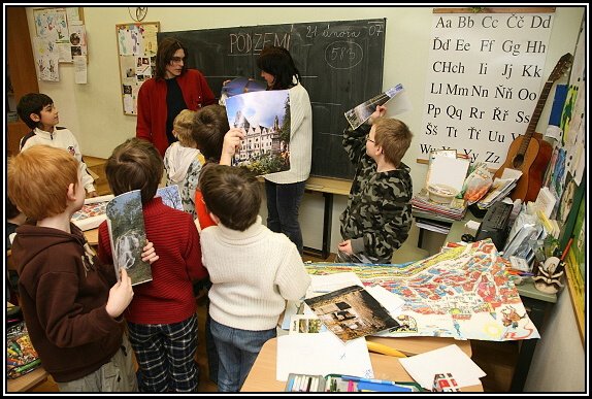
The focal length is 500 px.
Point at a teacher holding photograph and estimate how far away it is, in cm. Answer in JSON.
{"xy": [300, 145], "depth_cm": 341.2}
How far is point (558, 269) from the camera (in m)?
2.075
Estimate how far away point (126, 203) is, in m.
1.565
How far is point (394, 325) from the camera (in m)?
1.746
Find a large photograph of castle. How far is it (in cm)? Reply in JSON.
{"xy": [262, 130], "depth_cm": 216.9}
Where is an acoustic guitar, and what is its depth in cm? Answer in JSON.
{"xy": [532, 145], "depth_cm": 284.8}
